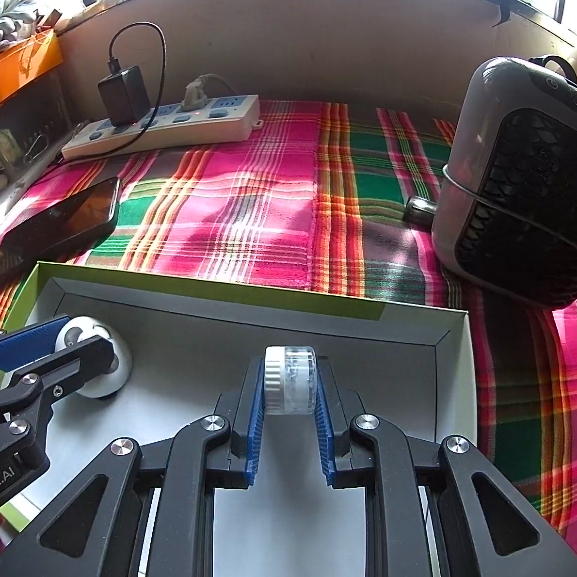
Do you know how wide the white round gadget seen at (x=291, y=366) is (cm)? 1.8
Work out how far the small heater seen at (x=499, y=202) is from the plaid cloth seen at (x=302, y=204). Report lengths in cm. 13.1
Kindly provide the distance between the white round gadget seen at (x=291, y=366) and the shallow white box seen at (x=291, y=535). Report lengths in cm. 7.7
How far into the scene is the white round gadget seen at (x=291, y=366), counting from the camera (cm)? 10.1
